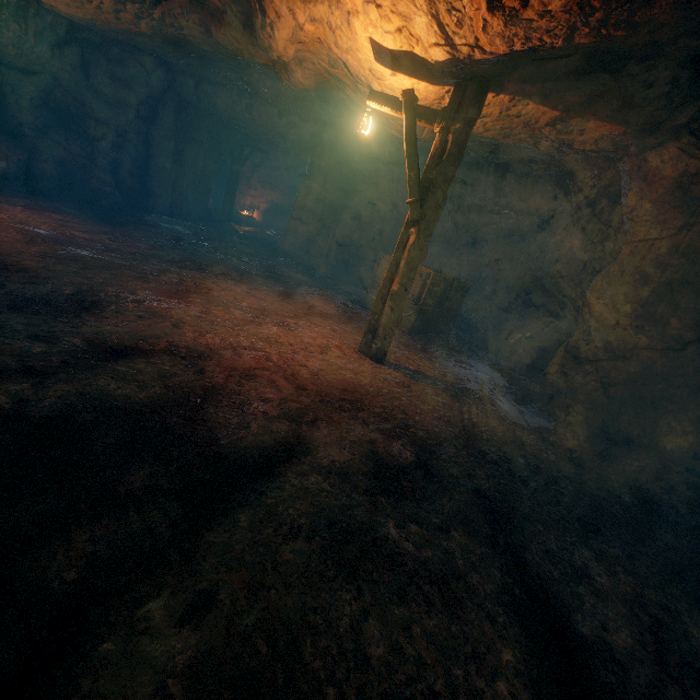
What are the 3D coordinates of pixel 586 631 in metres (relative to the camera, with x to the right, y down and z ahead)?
(1.80, 2.15, 2.67)

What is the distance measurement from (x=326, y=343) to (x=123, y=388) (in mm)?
3467

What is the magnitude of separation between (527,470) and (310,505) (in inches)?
131

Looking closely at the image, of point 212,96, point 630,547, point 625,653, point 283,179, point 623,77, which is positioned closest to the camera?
point 625,653

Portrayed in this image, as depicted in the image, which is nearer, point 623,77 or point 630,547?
point 630,547

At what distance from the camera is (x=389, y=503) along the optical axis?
10.3 ft

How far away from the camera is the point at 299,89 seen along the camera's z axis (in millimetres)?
8203

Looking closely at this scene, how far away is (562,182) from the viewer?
29.0 ft

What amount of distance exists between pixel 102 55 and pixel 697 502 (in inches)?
708

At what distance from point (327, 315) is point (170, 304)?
3689 millimetres

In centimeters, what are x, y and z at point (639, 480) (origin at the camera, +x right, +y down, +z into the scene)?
(425, 192, 514)

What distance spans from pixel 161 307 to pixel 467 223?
34.4 feet

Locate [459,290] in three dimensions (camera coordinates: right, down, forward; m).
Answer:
(3.17, -1.72, 10.10)

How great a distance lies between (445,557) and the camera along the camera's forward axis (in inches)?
108

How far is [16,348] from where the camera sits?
345 centimetres

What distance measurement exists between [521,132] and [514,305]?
5.37m

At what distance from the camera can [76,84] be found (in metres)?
10.8

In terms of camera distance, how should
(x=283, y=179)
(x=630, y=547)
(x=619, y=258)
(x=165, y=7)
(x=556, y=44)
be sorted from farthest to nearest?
(x=283, y=179), (x=165, y=7), (x=619, y=258), (x=556, y=44), (x=630, y=547)

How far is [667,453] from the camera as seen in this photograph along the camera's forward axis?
662 centimetres

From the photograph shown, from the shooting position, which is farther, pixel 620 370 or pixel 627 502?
pixel 620 370

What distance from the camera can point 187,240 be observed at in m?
11.3

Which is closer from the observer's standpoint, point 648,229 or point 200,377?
point 200,377

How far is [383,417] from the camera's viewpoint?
4703 mm
